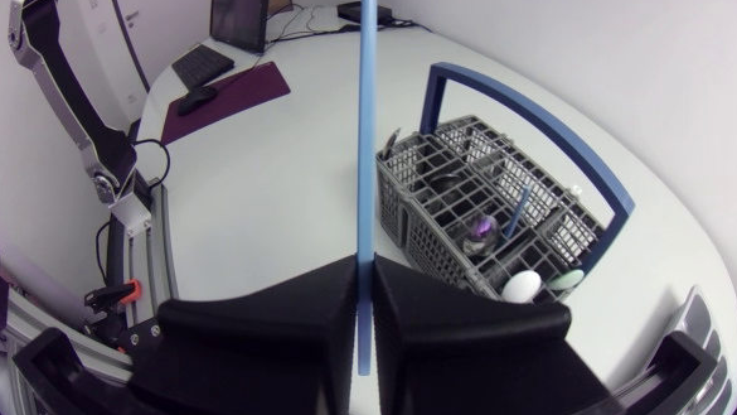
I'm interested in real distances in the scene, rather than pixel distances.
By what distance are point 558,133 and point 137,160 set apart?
768 mm

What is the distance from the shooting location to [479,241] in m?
0.206

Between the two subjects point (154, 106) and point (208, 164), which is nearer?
point (208, 164)

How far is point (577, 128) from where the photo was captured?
491 mm

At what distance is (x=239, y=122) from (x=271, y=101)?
0.093 m

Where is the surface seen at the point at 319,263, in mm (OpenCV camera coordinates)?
(-61, 70, 350)

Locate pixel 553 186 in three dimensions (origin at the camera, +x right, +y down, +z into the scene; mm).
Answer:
(189, -19, 248)

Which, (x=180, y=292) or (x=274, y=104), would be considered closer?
(x=180, y=292)

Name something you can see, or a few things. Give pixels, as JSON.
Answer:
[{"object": "basket", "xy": [418, 218]}, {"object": "stick", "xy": [365, 125]}]

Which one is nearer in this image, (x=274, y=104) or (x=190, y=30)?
(x=274, y=104)

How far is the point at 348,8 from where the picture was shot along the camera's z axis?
933mm

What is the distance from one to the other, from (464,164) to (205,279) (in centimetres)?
35.3

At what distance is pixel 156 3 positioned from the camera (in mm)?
1426

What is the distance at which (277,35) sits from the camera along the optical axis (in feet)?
3.020

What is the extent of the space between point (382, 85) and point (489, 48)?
384 millimetres

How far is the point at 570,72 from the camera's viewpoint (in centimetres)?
51.2

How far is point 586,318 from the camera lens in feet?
0.876

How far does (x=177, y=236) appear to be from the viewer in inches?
15.10
